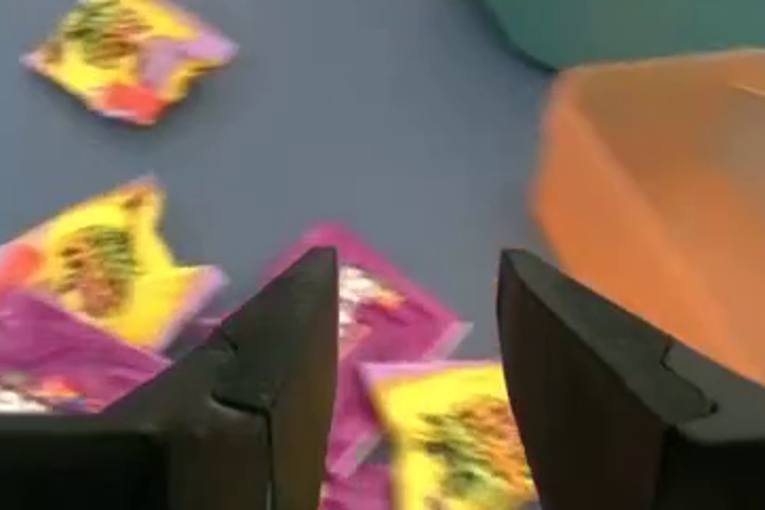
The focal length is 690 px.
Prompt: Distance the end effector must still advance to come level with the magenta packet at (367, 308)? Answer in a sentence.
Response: It's 5.0 inches.

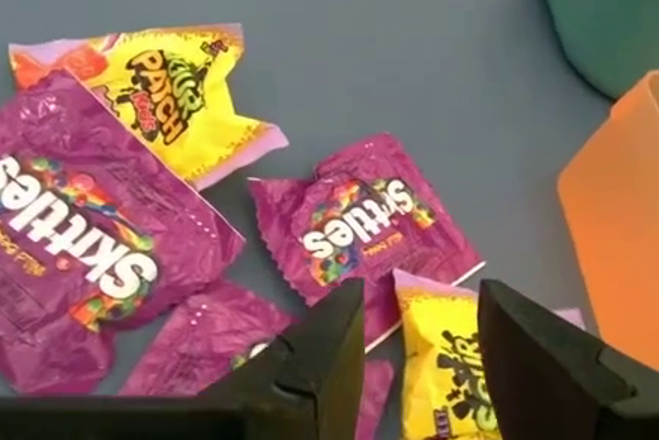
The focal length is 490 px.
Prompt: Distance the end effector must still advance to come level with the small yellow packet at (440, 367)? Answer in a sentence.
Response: It's 1.1 inches.

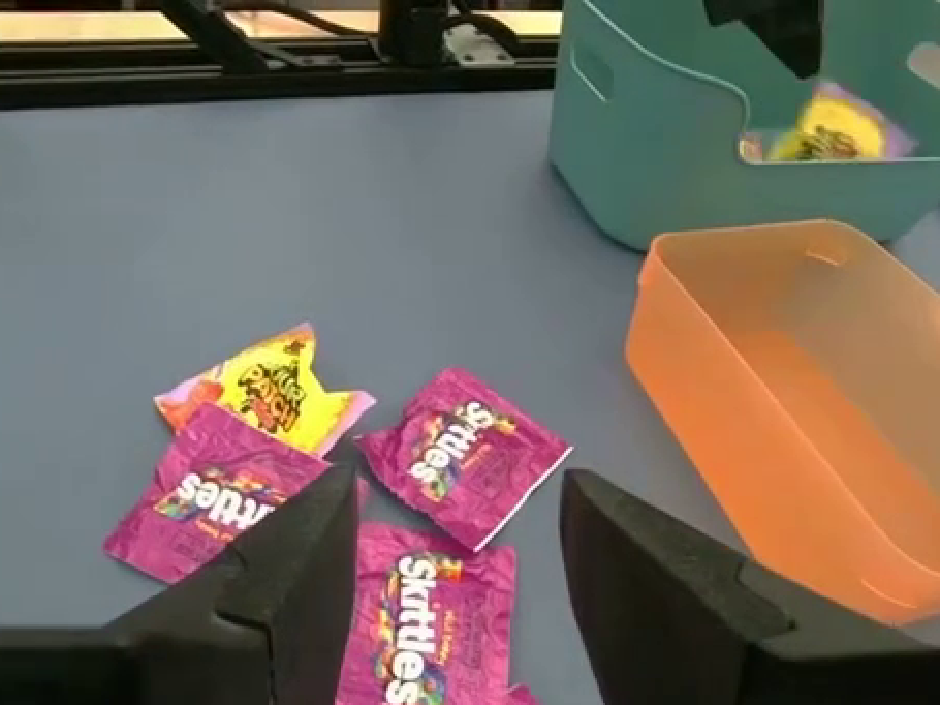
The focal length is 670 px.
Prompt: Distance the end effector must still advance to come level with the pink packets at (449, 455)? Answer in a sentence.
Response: It's 6.5 inches.

